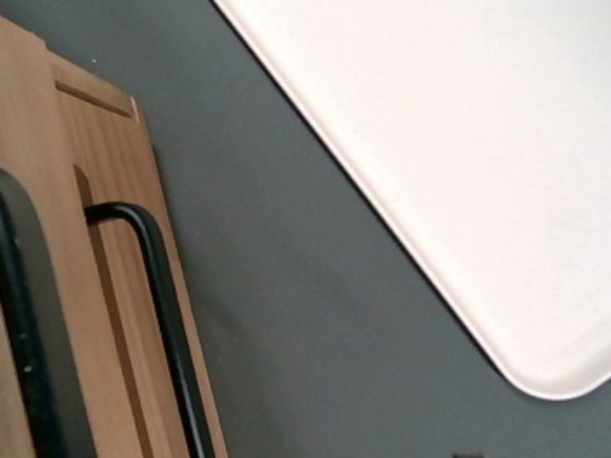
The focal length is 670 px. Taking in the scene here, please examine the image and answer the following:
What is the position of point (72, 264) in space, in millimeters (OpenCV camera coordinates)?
(-88, 13, 249)

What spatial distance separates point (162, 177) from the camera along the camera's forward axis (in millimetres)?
412

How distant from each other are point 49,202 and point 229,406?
0.21 m

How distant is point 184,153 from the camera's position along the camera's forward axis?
1.345ft

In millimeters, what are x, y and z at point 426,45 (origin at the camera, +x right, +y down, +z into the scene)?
(70, -106, 391)

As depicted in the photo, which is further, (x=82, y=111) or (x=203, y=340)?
(x=203, y=340)

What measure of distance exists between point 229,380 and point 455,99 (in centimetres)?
21.5

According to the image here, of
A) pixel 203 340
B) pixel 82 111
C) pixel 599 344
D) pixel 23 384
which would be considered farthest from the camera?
pixel 203 340

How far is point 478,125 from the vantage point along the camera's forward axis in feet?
1.27

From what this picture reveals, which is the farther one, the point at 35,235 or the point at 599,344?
the point at 599,344

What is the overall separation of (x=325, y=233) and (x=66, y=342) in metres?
0.24

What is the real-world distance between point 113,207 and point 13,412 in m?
0.10

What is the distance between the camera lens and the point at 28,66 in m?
0.26

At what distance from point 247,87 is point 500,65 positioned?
0.15 metres

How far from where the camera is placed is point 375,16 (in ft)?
1.29

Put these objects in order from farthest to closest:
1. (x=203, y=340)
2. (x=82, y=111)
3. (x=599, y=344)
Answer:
(x=203, y=340)
(x=599, y=344)
(x=82, y=111)

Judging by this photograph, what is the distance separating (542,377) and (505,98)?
0.16m

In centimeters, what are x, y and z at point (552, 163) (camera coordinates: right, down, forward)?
(14.0, -3.7, 38.3)

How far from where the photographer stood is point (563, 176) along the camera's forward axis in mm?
382

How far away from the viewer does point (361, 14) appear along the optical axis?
15.58 inches

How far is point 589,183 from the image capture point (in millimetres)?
380

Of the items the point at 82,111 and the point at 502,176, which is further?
the point at 502,176

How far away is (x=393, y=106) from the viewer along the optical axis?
0.39m
